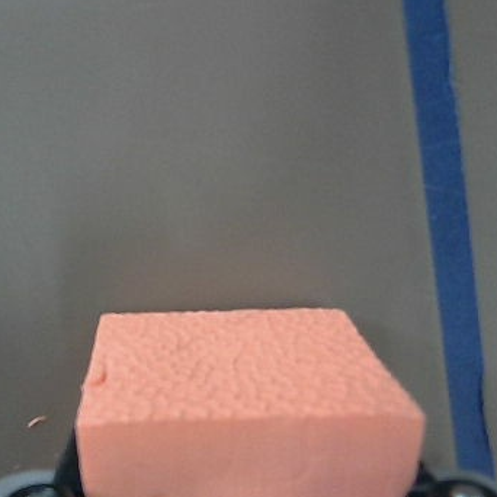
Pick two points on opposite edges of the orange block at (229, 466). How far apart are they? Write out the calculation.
Real span ≈ 5.6 cm
Endpoints: (80, 466), (416, 466)
Span in the image = 416 − 80 = 336 px
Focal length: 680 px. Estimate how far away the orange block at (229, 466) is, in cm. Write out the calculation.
Depth = focal length × real span ÷ span in the image = 680 × 5.6 ÷ 336 = 11.3 cm
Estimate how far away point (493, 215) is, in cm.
16.5
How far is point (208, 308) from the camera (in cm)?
16.8
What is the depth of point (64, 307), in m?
0.167
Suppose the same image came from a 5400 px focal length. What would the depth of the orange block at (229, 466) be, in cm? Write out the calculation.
Depth = focal length × real span ÷ span in the image = 5400 × 5.6 ÷ 336 = 90.0 cm
